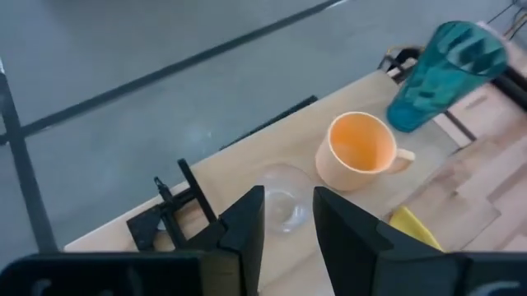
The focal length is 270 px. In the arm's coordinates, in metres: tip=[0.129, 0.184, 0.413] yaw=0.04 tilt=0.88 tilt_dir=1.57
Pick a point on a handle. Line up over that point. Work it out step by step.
Handle: at (405, 157)
Where the gripper would land: (266, 270)
Gap right in the image ≈ 0.177 m
Gap up in the image ≈ 0.126 m
Image right, in the arm's axes = (cos(yaw), sin(yaw)) = (cos(0.04), sin(0.04)) = (0.999, 0.040)
Image up, in the arm's axes = (-sin(yaw), cos(yaw)) = (-0.040, 0.999)
Move = gap right × image right + gap up × image up = 0.177 × (0.999, 0.040) + 0.126 × (-0.040, 0.999) = (0.172, 0.133) m
New position = tip + move = (0.129, 0.184) + (0.172, 0.133) = (0.301, 0.317) m
Length of the move = √(0.172² + 0.133²) = 0.217 m
Already lined up (within 0.02 m)? 0.217 ≥ 0.02, so no
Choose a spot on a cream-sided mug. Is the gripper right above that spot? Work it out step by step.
Cream-sided mug: at (359, 154)
Where the gripper would land: (266, 270)
Gap right in the image ≈ 0.134 m
Gap up in the image ≈ 0.150 m
Image right, in the arm's axes = (cos(yaw), sin(yaw)) = (cos(0.04), sin(0.04)) = (0.999, 0.040)
Image up, in the arm's axes = (-sin(yaw), cos(yaw)) = (-0.040, 0.999)
Move = gap right × image right + gap up × image up = 0.134 × (0.999, 0.040) + 0.150 × (-0.040, 0.999) = (0.128, 0.155) m
New position = tip + move = (0.129, 0.184) + (0.128, 0.155) = (0.257, 0.339) m
Length of the move = √(0.128² + 0.155²) = 0.201 m
Lined up (within 0.02 m)? 0.201 ≥ 0.02, so no
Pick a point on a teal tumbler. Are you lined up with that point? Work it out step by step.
Teal tumbler: at (473, 48)
Where the gripper would land: (266, 270)
Gap right in the image ≈ 0.261 m
Gap up in the image ≈ 0.244 m
Image right, in the arm's axes = (cos(yaw), sin(yaw)) = (cos(0.04), sin(0.04)) = (0.999, 0.040)
Image up, in the arm's axes = (-sin(yaw), cos(yaw)) = (-0.040, 0.999)
Move = gap right × image right + gap up × image up = 0.261 × (0.999, 0.040) + 0.244 × (-0.040, 0.999) = (0.251, 0.254) m
New position = tip + move = (0.129, 0.184) + (0.251, 0.254) = (0.380, 0.438) m
Length of the move = √(0.251² + 0.254²) = 0.357 m
Lined up (within 0.02 m)? 0.357 ≥ 0.02, so no
